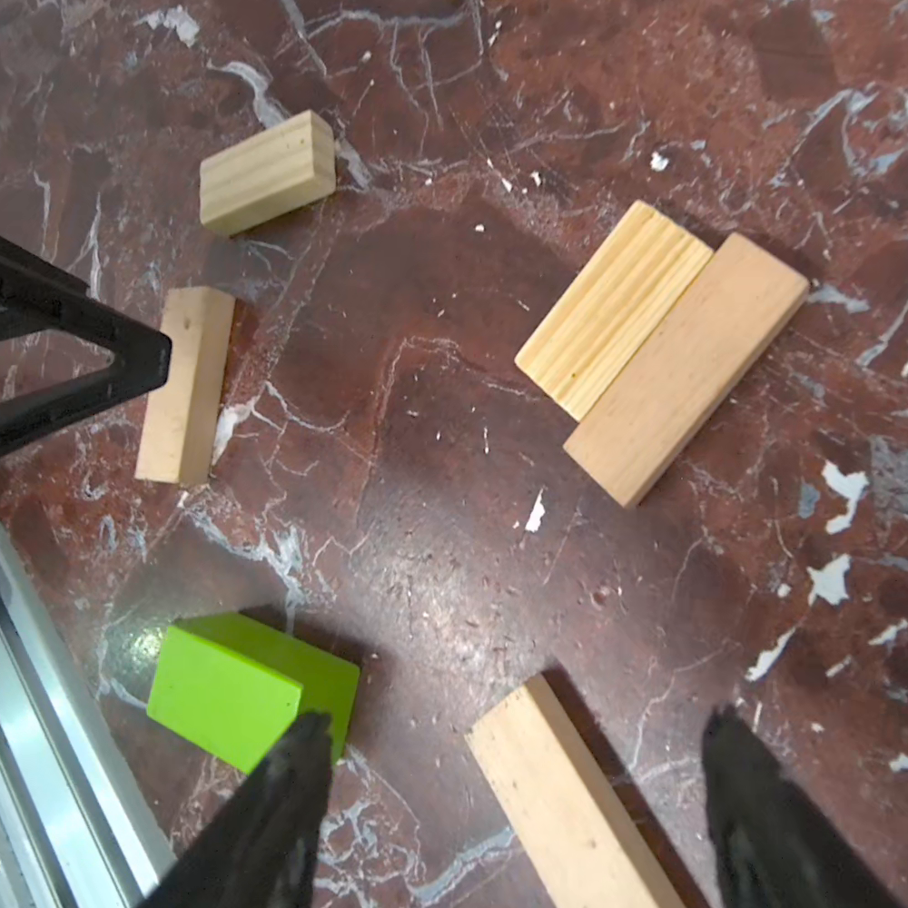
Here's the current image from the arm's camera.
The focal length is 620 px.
Would a rightward swipe starting at the slanted block located at <237, 676>, as seen by the camera, head toward the wood block located at <649, 260>?
Answer:
yes
Moving the slanted block located at <237, 676> only sideways to close the gap with the wood block located at <649, 260>, does it go left or right?
Answer:
right
